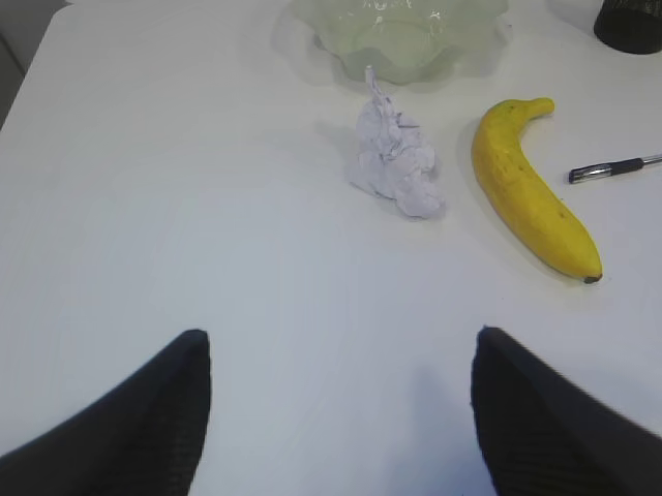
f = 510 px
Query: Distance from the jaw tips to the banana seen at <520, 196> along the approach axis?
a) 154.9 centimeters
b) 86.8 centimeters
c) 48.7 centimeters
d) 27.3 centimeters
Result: d) 27.3 centimeters
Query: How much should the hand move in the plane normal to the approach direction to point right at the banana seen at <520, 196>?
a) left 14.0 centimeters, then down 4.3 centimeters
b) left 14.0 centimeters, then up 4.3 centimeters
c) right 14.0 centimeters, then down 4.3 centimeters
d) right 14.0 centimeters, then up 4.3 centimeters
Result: c) right 14.0 centimeters, then down 4.3 centimeters
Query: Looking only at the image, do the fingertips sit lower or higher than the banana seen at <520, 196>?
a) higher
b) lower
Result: b) lower
